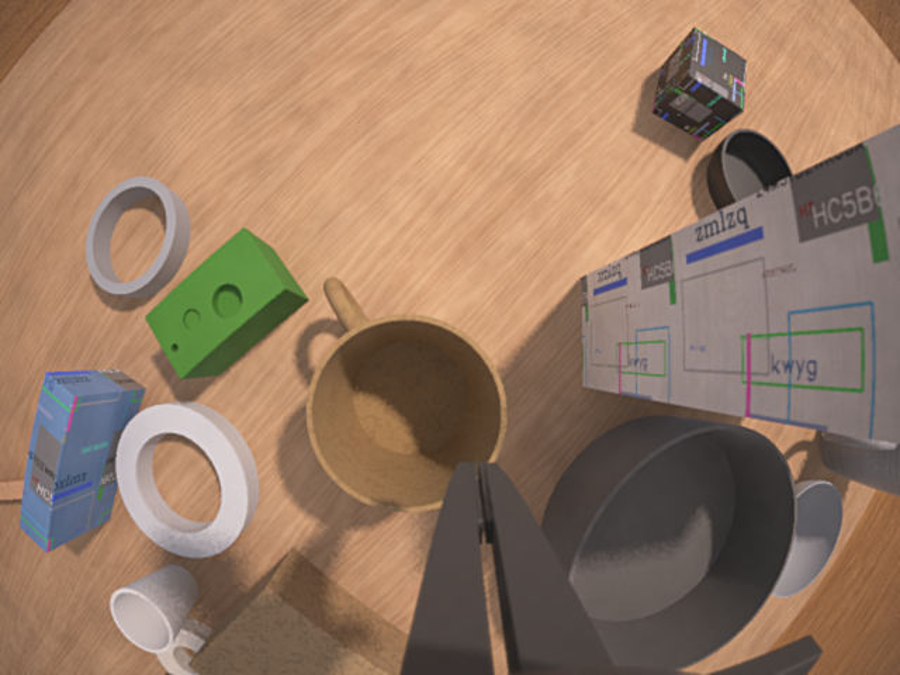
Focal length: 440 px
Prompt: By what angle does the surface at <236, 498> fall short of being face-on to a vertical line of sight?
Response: 0°

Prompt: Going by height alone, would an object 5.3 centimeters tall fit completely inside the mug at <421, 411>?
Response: yep

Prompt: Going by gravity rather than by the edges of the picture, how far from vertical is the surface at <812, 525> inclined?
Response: 39°

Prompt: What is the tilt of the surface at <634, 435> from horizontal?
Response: 87°

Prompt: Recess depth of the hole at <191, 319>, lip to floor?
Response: 0.3 centimeters

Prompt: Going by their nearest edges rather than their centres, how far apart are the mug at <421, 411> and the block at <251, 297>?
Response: 2.3 centimeters

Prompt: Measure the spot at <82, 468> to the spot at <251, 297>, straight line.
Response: 18.2 centimeters

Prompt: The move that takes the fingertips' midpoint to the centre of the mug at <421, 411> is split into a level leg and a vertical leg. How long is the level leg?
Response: 2.8 centimeters

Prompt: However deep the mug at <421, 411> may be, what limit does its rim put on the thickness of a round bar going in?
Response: 9.1 centimeters

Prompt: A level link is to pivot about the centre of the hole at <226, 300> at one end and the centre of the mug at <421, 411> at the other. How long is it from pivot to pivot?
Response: 12.3 centimeters

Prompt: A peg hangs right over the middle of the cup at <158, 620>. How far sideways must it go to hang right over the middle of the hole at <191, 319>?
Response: 22.3 centimeters

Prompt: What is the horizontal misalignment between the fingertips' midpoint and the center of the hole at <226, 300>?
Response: 15.1 centimeters

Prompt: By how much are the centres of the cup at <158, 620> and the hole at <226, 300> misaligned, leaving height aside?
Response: 24.1 centimeters

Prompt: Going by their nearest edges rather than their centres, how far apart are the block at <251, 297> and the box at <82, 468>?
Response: 6.1 centimeters

